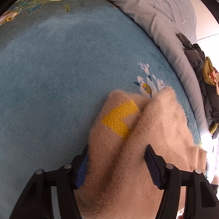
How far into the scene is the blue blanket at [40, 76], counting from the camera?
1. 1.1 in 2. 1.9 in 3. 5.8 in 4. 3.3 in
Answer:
4
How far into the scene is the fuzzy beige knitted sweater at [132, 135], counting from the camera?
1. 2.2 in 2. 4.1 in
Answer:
2
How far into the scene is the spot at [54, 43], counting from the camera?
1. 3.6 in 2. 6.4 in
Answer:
1
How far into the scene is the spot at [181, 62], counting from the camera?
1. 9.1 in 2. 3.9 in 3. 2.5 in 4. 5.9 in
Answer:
1
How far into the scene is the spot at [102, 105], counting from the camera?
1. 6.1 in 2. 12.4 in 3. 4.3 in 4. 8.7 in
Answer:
3
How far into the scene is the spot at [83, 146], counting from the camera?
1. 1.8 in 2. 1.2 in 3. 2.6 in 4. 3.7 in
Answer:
4
